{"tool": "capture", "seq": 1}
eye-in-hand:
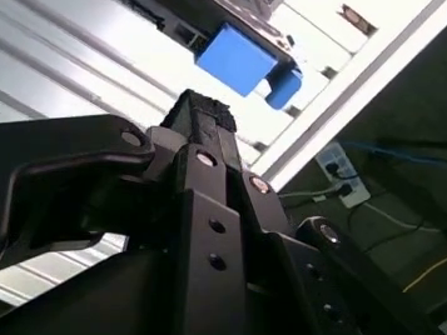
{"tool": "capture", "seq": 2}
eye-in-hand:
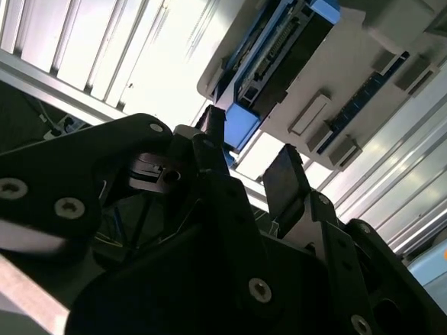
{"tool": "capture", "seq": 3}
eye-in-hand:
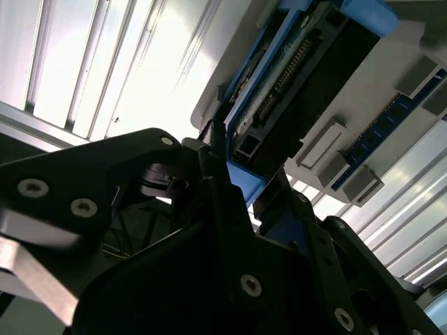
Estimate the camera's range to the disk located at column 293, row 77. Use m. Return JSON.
{"value_m": 0.117}
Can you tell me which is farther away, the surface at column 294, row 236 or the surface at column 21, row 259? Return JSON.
{"value": "surface at column 294, row 236"}
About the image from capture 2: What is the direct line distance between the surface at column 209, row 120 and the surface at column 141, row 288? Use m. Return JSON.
{"value_m": 0.090}
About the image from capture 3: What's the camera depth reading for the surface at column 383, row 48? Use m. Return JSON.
{"value_m": 0.231}
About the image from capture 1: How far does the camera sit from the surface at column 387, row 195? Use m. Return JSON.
{"value_m": 1.480}
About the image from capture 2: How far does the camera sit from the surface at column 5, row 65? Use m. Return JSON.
{"value_m": 0.335}
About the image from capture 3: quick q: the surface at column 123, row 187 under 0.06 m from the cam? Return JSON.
{"value": false}
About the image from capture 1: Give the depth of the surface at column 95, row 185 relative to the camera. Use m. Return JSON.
{"value_m": 0.106}
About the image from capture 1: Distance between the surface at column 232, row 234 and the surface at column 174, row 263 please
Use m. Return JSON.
{"value_m": 0.017}
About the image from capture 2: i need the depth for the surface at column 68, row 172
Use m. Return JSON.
{"value_m": 0.075}
